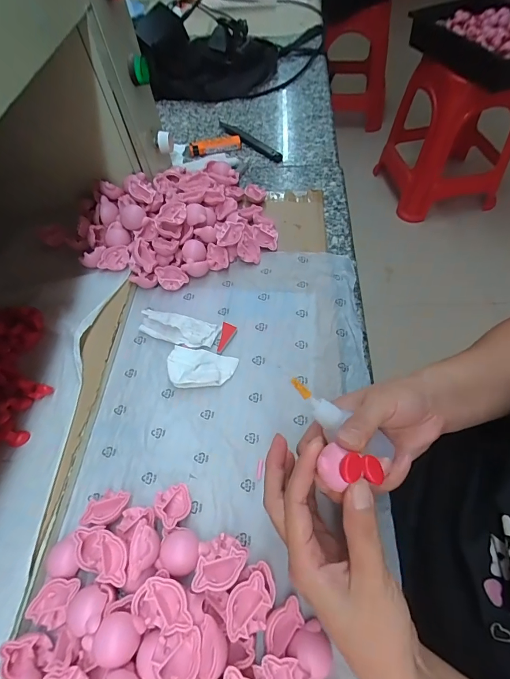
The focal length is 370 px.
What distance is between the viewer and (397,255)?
1.693m

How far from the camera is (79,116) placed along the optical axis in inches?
15.39

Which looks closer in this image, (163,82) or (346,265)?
(346,265)

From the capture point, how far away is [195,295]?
40.8 cm

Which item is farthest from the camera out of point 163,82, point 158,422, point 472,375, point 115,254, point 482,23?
point 482,23

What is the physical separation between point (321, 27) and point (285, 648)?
112.5cm

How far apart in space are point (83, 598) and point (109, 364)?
19.0 cm

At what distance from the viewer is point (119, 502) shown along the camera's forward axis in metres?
0.287

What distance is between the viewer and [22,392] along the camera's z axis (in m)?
0.336

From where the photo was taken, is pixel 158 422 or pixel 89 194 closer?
pixel 158 422

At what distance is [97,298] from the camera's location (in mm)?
402

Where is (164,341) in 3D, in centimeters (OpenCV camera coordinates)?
(-9.3, 0.2, 37.6)

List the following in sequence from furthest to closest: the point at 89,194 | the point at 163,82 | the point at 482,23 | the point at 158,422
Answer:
the point at 482,23, the point at 163,82, the point at 89,194, the point at 158,422

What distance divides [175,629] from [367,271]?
5.449 ft

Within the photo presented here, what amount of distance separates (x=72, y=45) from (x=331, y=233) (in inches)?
12.67

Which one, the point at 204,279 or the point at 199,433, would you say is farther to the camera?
the point at 204,279

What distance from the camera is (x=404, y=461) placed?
9.66 inches

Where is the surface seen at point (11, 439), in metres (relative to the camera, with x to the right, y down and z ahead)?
(-0.208, 0.085, 0.313)

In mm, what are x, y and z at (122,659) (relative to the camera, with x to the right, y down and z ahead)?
(-82, 199, 227)

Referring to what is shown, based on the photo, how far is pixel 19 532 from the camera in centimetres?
27.5

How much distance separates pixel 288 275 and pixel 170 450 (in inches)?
8.88

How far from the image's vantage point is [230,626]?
22.6cm

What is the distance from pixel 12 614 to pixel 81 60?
0.458m
